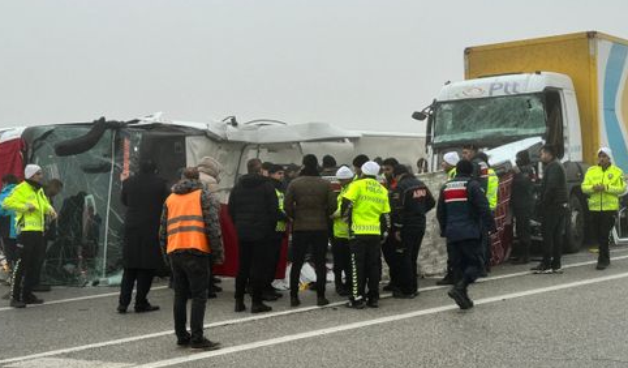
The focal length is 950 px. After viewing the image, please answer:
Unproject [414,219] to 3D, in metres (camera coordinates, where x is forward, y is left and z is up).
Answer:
(11.33, -1.20, -0.43)

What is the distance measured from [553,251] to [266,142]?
17.1ft

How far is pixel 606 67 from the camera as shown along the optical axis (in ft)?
55.4

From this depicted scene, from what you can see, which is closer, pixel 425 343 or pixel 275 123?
pixel 425 343

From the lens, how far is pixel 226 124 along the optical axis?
602 inches

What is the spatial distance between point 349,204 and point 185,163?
478 centimetres

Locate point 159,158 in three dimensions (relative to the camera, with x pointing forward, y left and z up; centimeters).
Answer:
(1423, 232, 38)

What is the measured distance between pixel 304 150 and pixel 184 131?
3042 millimetres

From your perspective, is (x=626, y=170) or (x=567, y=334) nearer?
(x=567, y=334)

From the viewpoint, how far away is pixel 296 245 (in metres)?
10.8

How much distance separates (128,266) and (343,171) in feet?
8.99

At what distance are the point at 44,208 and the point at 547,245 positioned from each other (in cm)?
672

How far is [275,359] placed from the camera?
746 centimetres

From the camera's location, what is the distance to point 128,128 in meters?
14.0

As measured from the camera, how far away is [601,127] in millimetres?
16447

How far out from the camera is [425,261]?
13269 mm

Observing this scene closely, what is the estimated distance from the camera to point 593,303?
10005 mm

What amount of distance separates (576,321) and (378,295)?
2368mm

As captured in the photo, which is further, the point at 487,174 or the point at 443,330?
the point at 487,174

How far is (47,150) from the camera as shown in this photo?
1398 centimetres

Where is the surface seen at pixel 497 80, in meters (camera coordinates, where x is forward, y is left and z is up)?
(16.45, -3.16, 1.79)

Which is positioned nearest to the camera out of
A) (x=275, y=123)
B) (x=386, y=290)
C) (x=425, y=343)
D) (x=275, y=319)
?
(x=425, y=343)

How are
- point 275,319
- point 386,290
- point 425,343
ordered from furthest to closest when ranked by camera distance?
point 386,290
point 275,319
point 425,343
